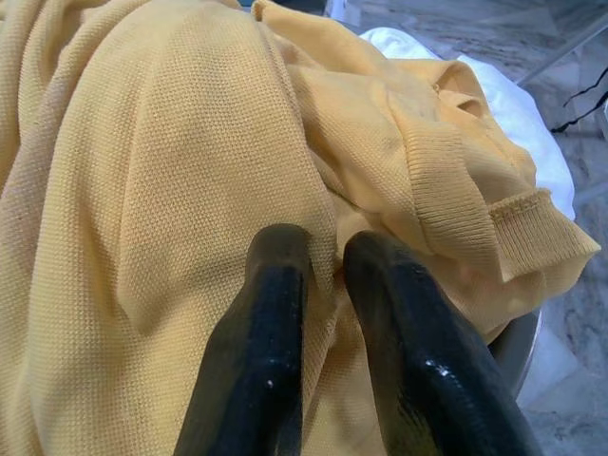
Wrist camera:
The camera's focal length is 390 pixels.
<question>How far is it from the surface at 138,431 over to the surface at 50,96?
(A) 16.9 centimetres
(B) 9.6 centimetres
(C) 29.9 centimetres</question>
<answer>B</answer>
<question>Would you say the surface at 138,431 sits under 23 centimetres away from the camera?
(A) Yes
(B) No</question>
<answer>A</answer>
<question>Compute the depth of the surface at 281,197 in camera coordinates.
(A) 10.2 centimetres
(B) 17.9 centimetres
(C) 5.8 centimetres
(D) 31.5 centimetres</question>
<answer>A</answer>
